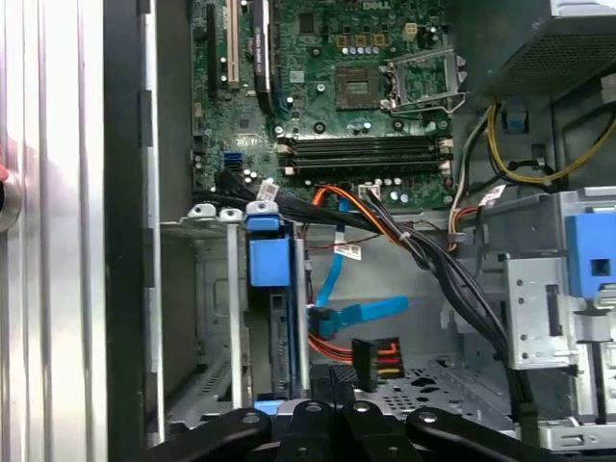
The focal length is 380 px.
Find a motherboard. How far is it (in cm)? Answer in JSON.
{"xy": [318, 91], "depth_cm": 36.4}
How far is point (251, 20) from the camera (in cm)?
35.3
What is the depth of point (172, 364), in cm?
26.7
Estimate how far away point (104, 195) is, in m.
0.199
